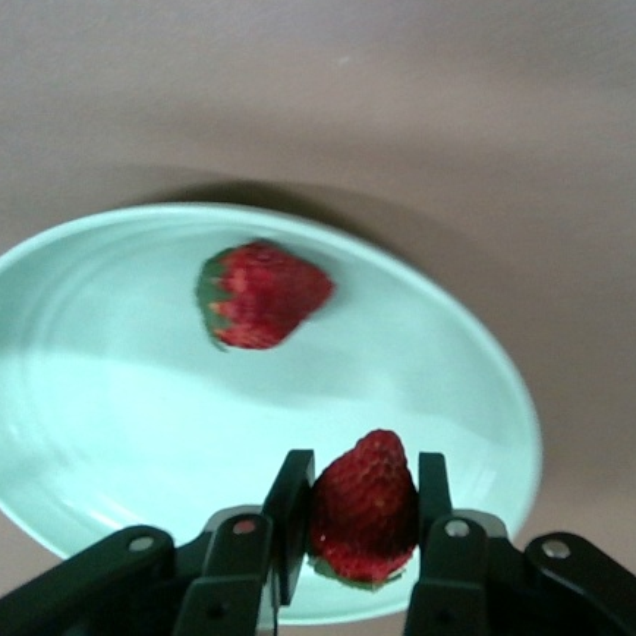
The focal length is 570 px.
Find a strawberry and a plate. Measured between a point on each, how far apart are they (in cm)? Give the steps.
Strawberry: pixel (362, 509), depth ≈ 13.3 cm
Plate: pixel (90, 438), depth ≈ 21.6 cm
Difference in the image plane ≈ 11.0 cm
Depth difference = 21.6 − 13.3 = 8.3 cm
Straight-line distance = √(difference in the image plane² + depth difference²) = √(11.0² + 8.3²) = 13.8 cm
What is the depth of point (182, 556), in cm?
11.6
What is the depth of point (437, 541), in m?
0.114
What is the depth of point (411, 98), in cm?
15.1
